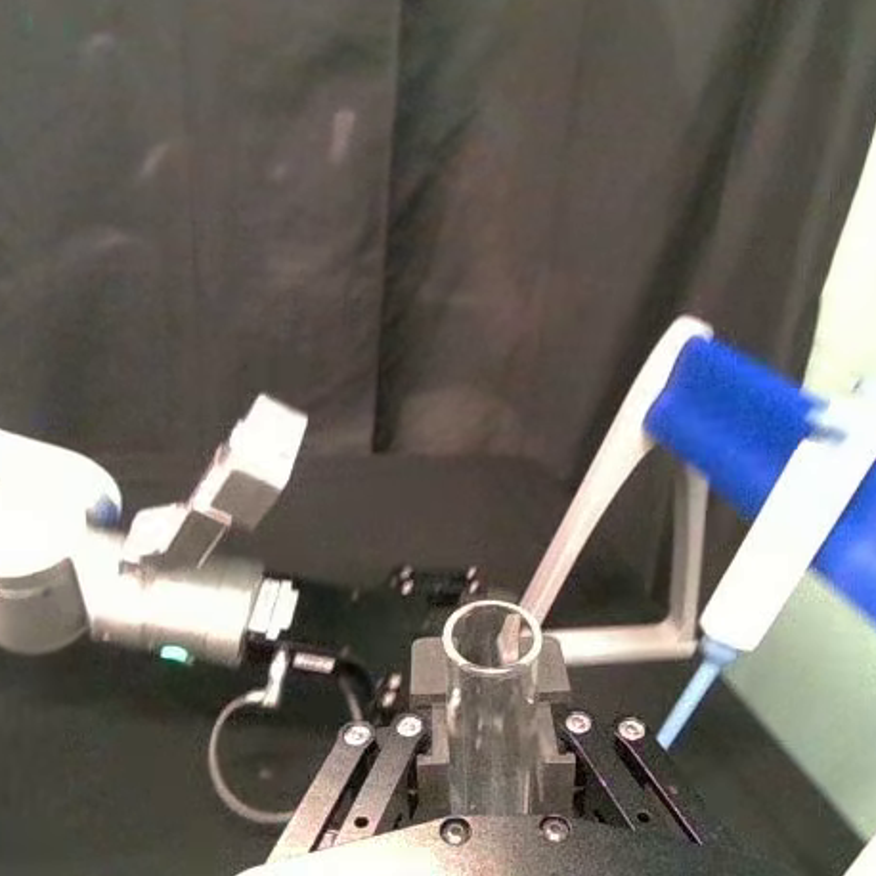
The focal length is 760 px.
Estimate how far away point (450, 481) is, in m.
0.835
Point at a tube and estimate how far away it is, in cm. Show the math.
Location: (492, 637)
Edge pixels: (446, 707), (534, 707)
Span in the image = 534 - 446 = 88 px
Actual span ≈ 1.9 cm
Depth = focal length · actual span / span in the image = 760 · 1.9 / 88 = 16.4 cm
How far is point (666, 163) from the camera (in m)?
0.778
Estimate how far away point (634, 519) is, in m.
0.965
